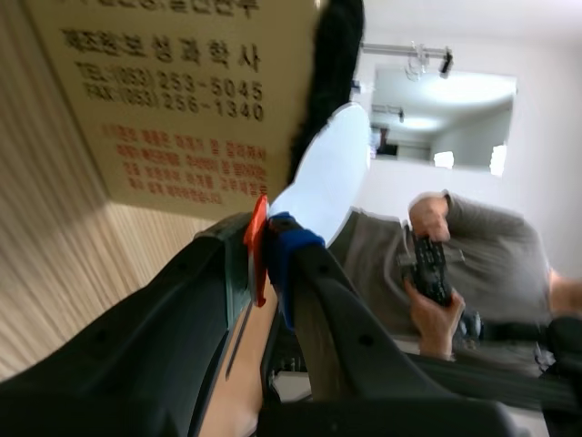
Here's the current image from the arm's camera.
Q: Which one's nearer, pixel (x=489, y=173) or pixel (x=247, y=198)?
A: Pixel (x=247, y=198), it seems.
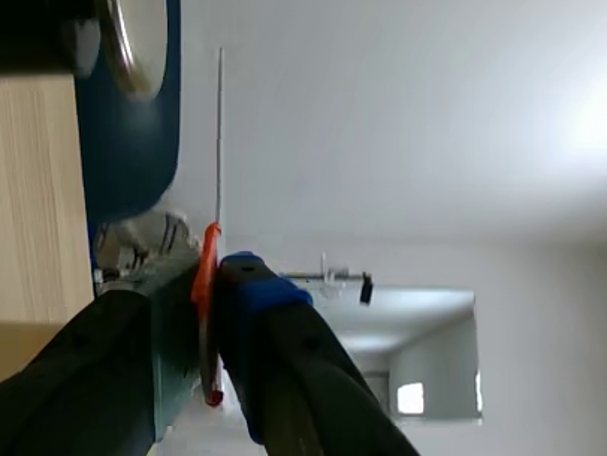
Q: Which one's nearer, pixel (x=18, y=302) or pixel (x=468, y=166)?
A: Pixel (x=18, y=302), it seems.
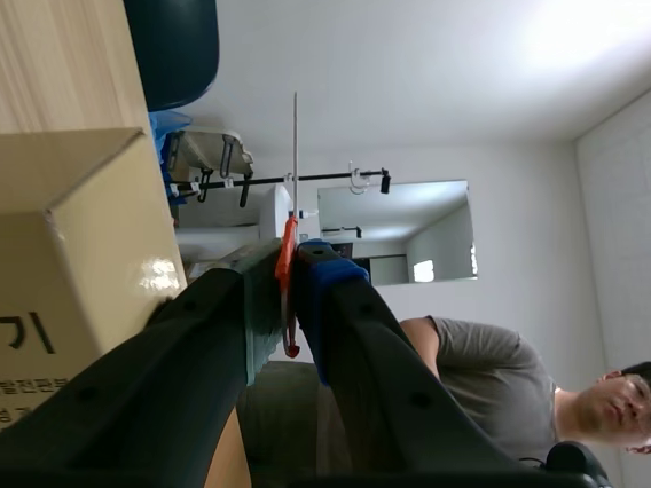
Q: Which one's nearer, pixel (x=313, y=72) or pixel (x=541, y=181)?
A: Pixel (x=313, y=72), it seems.
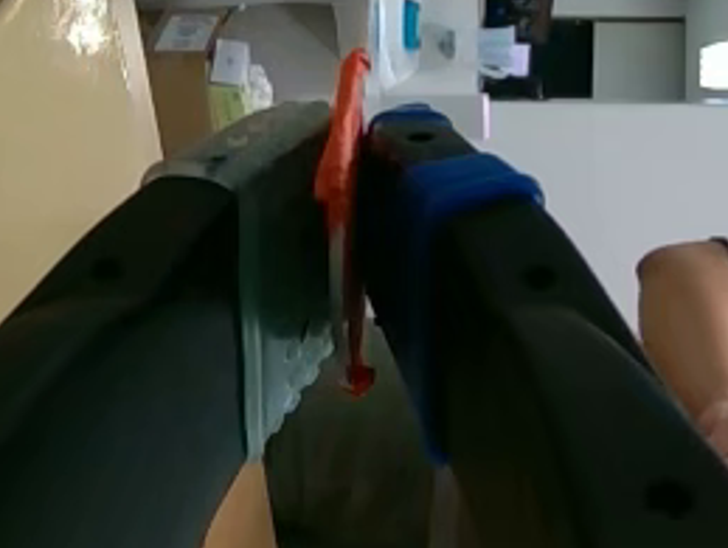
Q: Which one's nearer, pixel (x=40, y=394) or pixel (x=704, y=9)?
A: Pixel (x=40, y=394), it seems.
